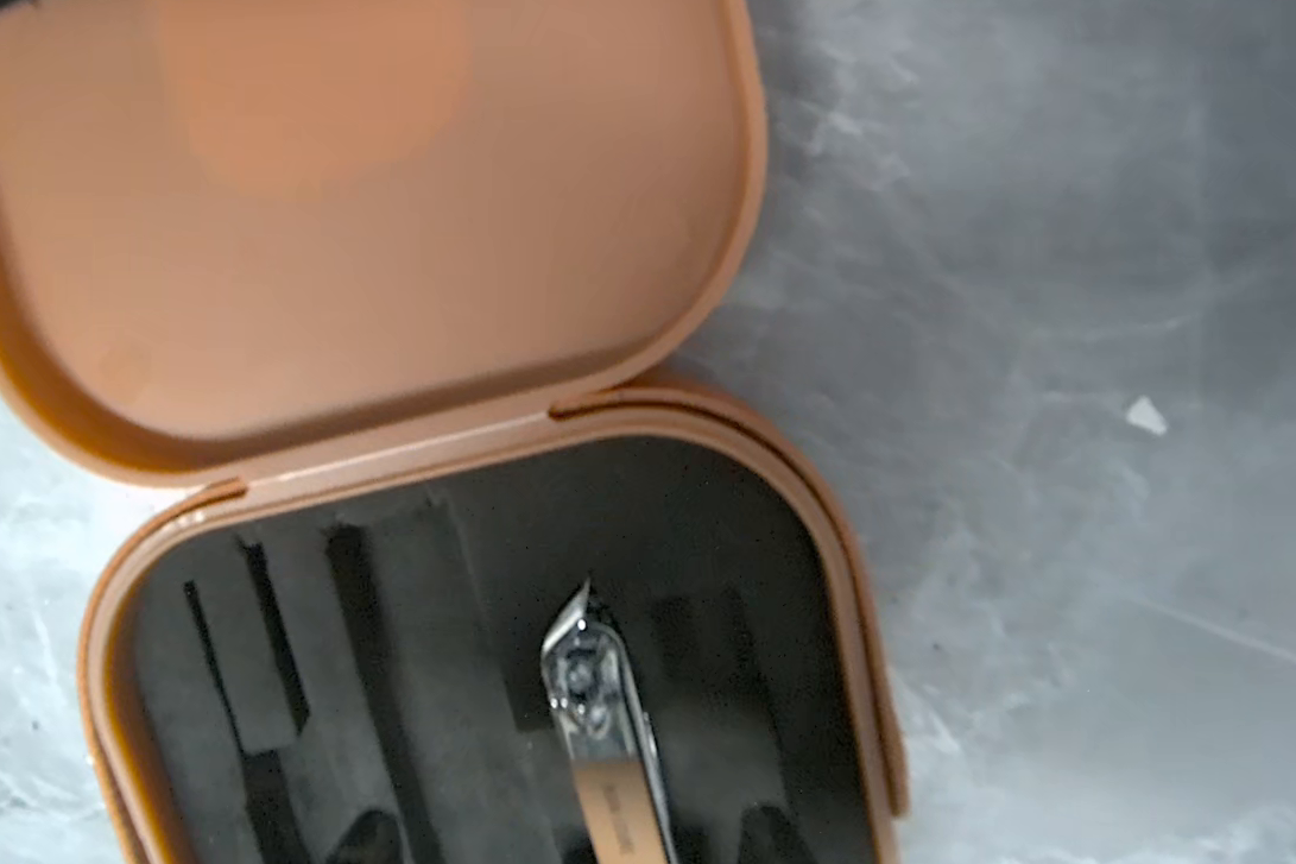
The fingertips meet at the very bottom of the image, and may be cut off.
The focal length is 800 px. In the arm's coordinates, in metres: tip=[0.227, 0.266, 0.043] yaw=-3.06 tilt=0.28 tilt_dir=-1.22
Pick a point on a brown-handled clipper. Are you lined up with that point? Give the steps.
Brown-handled clipper: at (586, 657)
Where the gripper would land: (544, 771)
Error right in the picture ≈ 0.005 m
Error up in the picture ≈ 0.018 m
Picture right, in the arm's axes = (cos(yaw), sin(yaw)) = (cos(-3.06), sin(-3.06)) = (-0.997, -0.082)
Picture up, in the arm's axes = (-sin(yaw), cos(yaw)) = (0.082, -0.997)
Move = error right * picture right + error up * picture up = 0.005 * (-0.997, -0.082) + 0.018 * (0.082, -0.997) = (-0.004, -0.018) m
New position = tip + move = (0.227, 0.266) + (-0.004, -0.018) = (0.223, 0.248) m
Distance to move = sqrt((-0.004)^2 + (-0.018)^2) = 0.018 m
Lined up (within 0.02 m)? 0.018 < 0.02, so yes
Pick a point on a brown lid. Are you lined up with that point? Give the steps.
Brown lid: at (348, 171)
Where the gripper would land: (544, 771)
Error right in the picture ≈ -0.026 m
Error up in the picture ≈ 0.075 m
Picture right, in the arm's axes = (cos(yaw), sin(yaw)) = (cos(-3.06), sin(-3.06)) = (-0.997, -0.082)
Picture up, in the arm's axes = (-sin(yaw), cos(yaw)) = (0.082, -0.997)
Move = error right * picture right + error up * picture up = -0.026 * (-0.997, -0.082) + 0.075 * (0.082, -0.997) = (0.032, -0.073) m
New position = tip + move = (0.227, 0.266) + (0.032, -0.073) = (0.259, 0.193) m
Distance to move = sqrt(0.032^2 + (-0.073)^2) = 0.080 m
Lined up (within 0.02 m)? 0.080 >= 0.02, so no
